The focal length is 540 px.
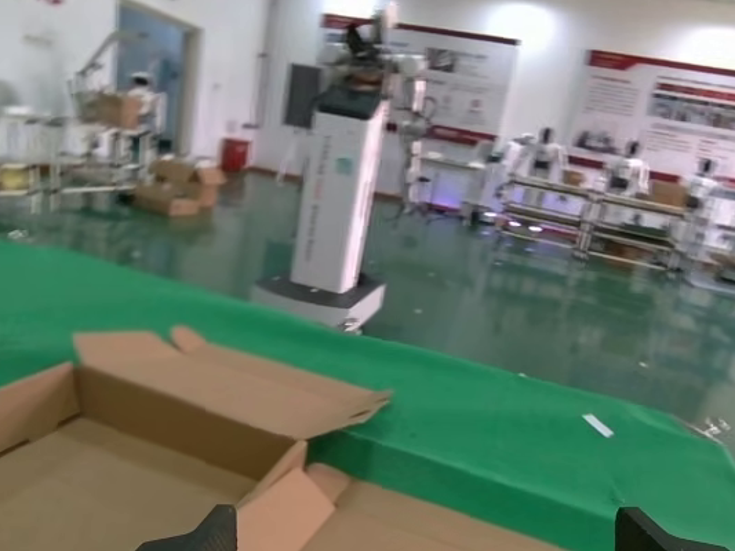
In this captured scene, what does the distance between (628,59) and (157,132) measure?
199.99 inches

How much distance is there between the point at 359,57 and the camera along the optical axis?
99.32 inches

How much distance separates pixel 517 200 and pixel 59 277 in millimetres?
5725

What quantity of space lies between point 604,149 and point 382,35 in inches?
175.26

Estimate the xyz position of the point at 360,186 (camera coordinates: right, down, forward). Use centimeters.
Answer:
(-3.0, -40.9, 252.0)

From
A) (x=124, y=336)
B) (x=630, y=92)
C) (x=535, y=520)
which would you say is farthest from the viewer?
(x=630, y=92)

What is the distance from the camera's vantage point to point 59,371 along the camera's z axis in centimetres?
50.3

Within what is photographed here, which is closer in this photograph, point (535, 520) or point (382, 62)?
point (535, 520)

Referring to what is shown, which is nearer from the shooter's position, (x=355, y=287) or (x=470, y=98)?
(x=355, y=287)

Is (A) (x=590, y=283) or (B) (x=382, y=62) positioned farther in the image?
(A) (x=590, y=283)

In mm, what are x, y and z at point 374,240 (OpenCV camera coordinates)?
(69, -328, 5133)

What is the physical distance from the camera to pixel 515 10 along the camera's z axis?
6149mm

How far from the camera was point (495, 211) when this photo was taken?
617.3cm

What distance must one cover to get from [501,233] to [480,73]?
6.220 feet

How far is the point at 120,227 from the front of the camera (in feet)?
14.00

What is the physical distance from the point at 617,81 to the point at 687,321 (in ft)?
10.21

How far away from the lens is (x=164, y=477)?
1.503 feet

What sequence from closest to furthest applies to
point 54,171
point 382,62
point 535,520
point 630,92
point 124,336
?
point 535,520
point 124,336
point 382,62
point 54,171
point 630,92

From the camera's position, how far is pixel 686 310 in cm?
447.1

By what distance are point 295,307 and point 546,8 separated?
17.310ft

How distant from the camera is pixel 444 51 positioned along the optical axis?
6358mm

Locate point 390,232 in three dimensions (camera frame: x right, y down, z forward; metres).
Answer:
(0.242, -0.436, 5.504)

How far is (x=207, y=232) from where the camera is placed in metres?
4.52
